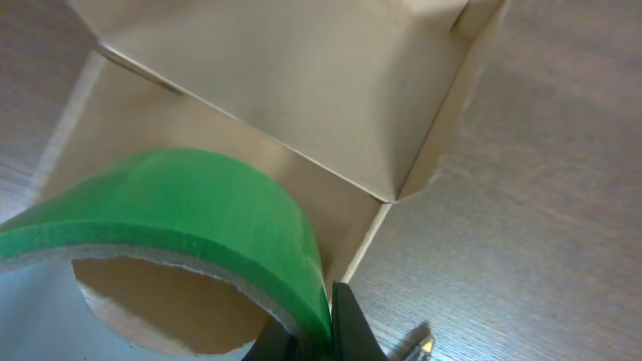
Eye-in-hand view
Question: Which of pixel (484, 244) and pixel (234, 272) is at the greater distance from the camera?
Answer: Pixel (484, 244)

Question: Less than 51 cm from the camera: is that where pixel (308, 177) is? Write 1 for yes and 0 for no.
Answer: 1

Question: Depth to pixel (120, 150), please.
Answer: 29.4 cm

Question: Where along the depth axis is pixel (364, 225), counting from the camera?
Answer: 27.7 cm

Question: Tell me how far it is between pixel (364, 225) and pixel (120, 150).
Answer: 22.9 cm

